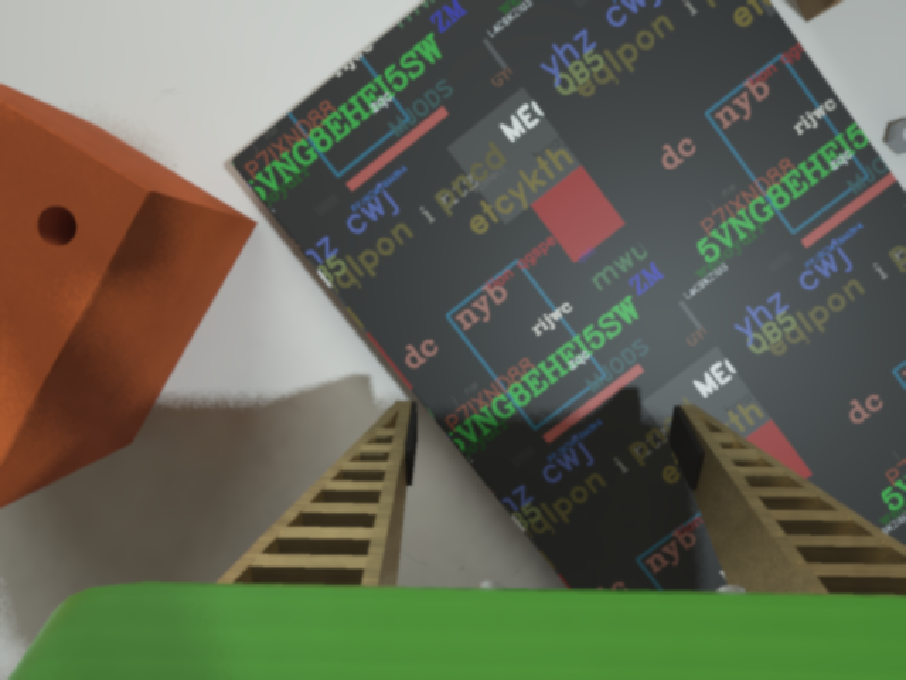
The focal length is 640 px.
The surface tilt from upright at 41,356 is 90 degrees.
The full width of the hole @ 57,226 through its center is 0.8 centimetres.
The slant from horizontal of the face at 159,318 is 90 degrees.
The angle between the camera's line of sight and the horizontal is 85 degrees.
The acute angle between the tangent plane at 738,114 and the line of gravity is 90 degrees.
